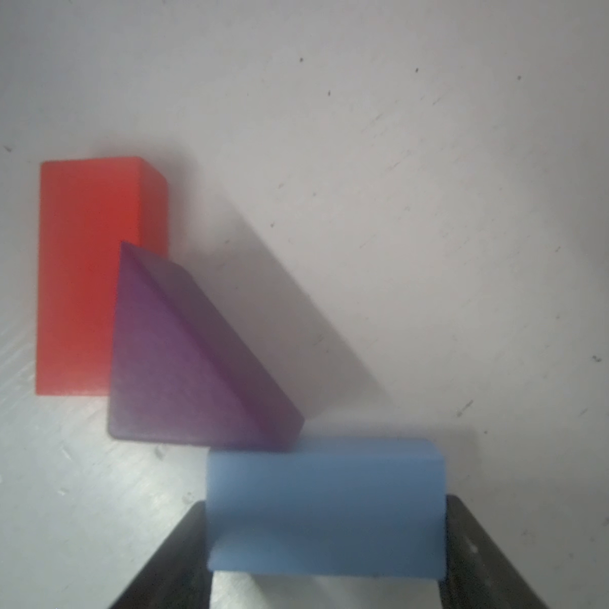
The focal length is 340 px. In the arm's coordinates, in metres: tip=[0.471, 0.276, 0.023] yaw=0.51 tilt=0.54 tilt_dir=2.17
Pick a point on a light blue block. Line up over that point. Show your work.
Light blue block: at (325, 505)
Spot straight below the gripper: (304, 507)
Error right in the image ≈ 0.005 m
Error up in the image ≈ 0.007 m
Image right, in the arm's axes = (cos(yaw), sin(yaw)) = (cos(0.51), sin(0.51)) = (0.873, 0.488)
Image up, in the arm's axes = (-sin(yaw), cos(yaw)) = (-0.488, 0.873)
Move = error right × image right + error up × image up = 0.005 × (0.873, 0.488) + 0.007 × (-0.488, 0.873) = (0.001, 0.009) m
Goal = tip + move = (0.471, 0.276) + (0.001, 0.009) = (0.472, 0.285) m
Distance to move = √(0.001² + 0.009²) = 0.009 m
Lined up before the move (within 0.02 m)? 0.009 < 0.02, so yes
